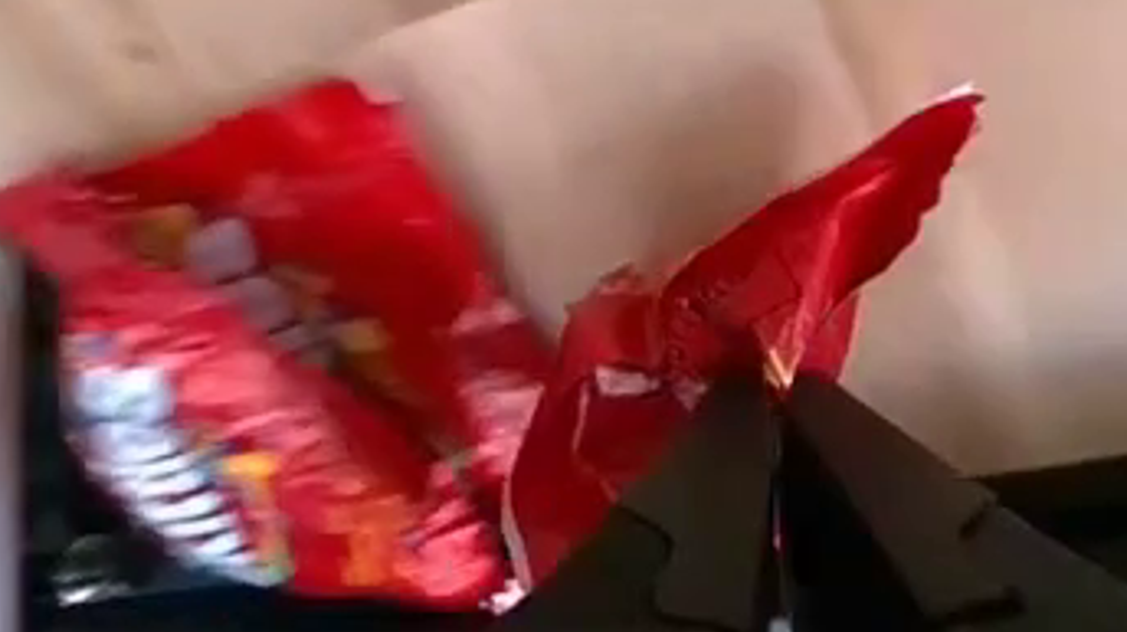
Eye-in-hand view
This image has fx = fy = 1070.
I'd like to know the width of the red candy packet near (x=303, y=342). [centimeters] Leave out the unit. 6.4
